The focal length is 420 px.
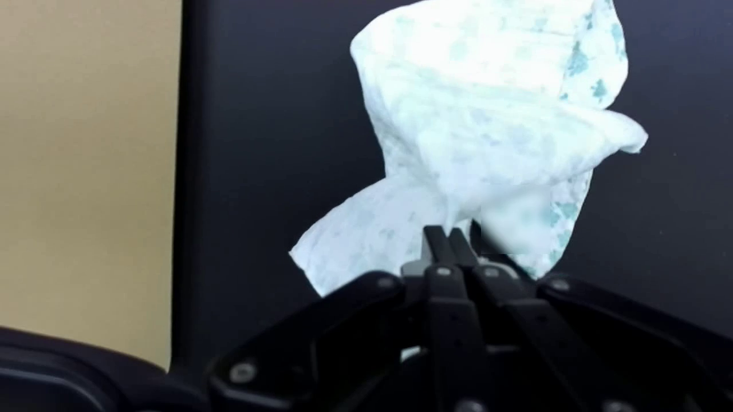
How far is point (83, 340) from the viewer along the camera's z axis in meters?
0.358

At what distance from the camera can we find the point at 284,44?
0.901 feet

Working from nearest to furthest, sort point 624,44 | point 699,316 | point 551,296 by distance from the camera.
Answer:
1. point 551,296
2. point 624,44
3. point 699,316

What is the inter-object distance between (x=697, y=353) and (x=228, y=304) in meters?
0.314

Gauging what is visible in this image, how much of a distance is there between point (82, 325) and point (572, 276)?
1.308ft

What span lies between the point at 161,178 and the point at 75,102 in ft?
0.244

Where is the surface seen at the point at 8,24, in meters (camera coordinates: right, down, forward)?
(-0.238, -0.121, 0.278)

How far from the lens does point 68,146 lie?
302mm

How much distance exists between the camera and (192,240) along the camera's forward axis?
326 mm

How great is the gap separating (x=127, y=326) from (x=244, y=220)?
0.473ft

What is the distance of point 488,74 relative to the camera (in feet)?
0.832

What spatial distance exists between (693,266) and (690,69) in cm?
14.3

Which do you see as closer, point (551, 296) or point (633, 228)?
point (551, 296)

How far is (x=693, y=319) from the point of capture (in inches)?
12.74

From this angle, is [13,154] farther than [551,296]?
Yes

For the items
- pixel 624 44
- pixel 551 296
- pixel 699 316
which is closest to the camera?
pixel 551 296

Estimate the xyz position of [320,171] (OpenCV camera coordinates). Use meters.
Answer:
(-0.034, -0.026, 0.301)

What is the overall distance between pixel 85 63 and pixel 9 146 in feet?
0.296

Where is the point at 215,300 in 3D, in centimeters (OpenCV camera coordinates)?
(-12.5, 7.6, 34.2)

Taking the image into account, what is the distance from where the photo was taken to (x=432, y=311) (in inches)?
3.97

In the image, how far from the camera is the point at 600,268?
315 millimetres

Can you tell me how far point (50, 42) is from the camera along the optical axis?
0.280 metres

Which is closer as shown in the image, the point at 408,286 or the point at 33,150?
the point at 408,286
